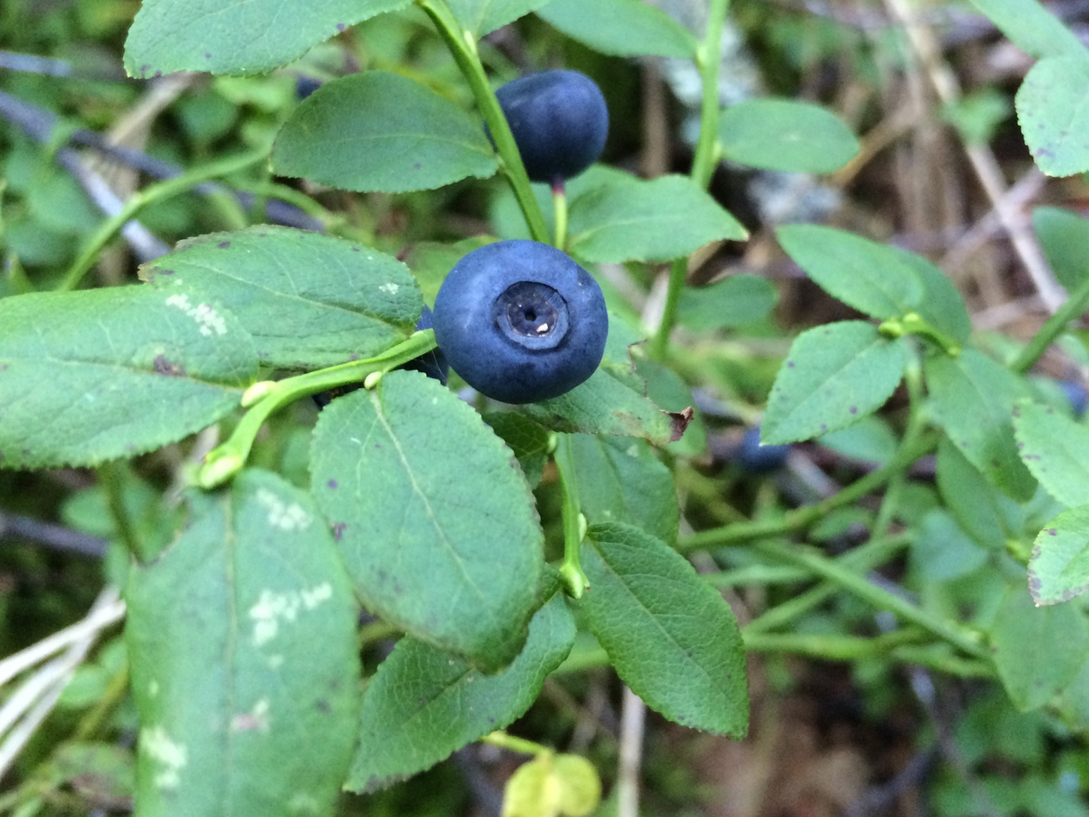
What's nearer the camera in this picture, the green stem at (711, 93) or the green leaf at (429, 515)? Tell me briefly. That's the green leaf.
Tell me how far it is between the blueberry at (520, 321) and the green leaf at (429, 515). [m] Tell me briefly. Looks like 0.012 m.
